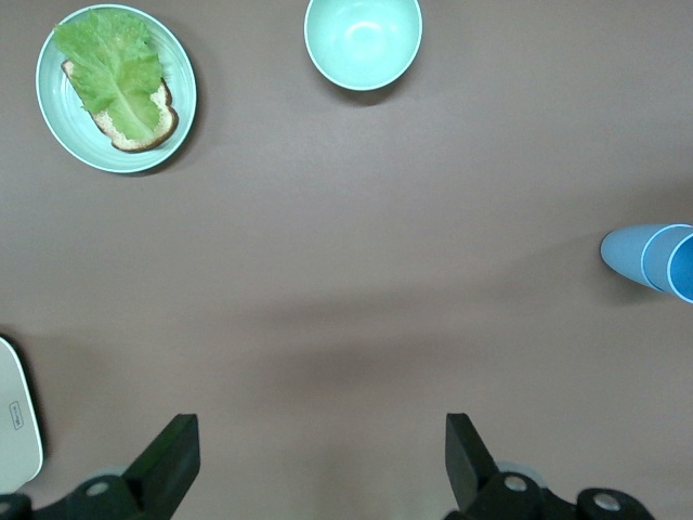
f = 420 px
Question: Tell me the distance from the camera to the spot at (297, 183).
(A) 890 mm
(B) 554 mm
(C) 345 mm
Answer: (B)

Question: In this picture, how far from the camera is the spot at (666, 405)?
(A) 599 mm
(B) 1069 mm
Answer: (A)

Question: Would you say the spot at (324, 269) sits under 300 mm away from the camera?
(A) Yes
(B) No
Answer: (B)

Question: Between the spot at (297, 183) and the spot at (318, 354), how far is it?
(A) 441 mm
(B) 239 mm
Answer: (B)

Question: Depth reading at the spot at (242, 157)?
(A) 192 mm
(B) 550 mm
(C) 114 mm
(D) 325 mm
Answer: (B)

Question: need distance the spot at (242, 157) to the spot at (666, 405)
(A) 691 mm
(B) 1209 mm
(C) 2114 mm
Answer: (A)

